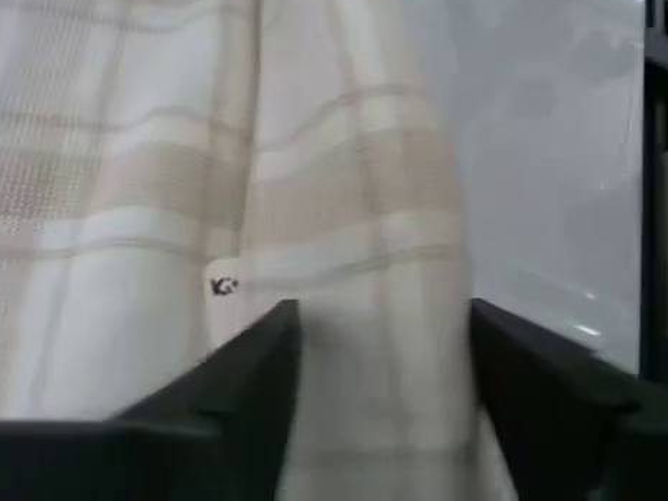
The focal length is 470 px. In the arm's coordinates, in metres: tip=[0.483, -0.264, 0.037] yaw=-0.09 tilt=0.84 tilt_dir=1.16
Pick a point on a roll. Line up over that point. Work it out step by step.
Roll: at (370, 270)
Where the gripper would land: (380, 327)
Error right in the picture ≈ -0.005 m
Error up in the picture ≈ 0.012 m
Picture right, in the arm's axes = (cos(yaw), sin(yaw)) = (cos(-0.09), sin(-0.09)) = (0.996, -0.090)
Picture up, in the arm's axes = (-sin(yaw), cos(yaw)) = (0.090, 0.996)
Move = error right · picture right + error up · picture up = -0.005 · (0.996, -0.090) + 0.012 · (0.090, 0.996) = (-0.004, 0.012) m
New position = tip + move = (0.483, -0.264) + (-0.004, 0.012) = (0.479, -0.252) m
Length of the move = √((-0.004)² + 0.012²) = 0.013 m
Lined up to begin with (within 0.02 m)? 0.013 < 0.02, so yes
